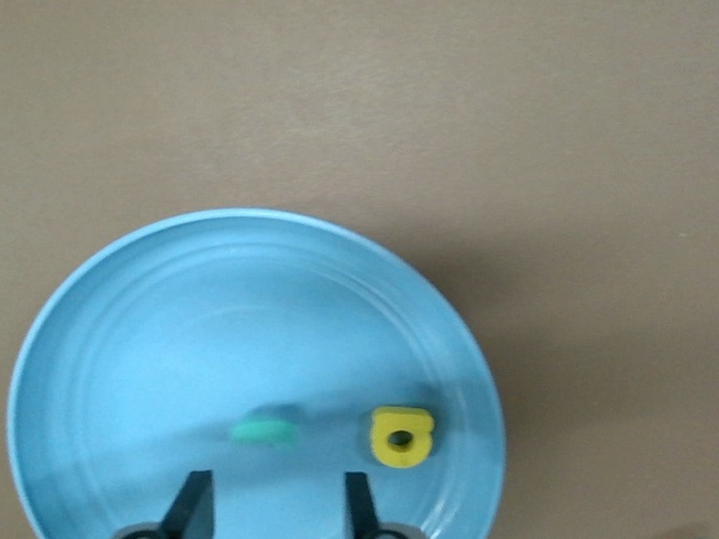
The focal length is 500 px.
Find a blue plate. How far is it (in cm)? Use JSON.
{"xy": [214, 319], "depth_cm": 20.9}
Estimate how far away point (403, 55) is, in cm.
18.8
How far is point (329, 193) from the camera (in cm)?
20.0
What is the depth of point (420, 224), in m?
0.20
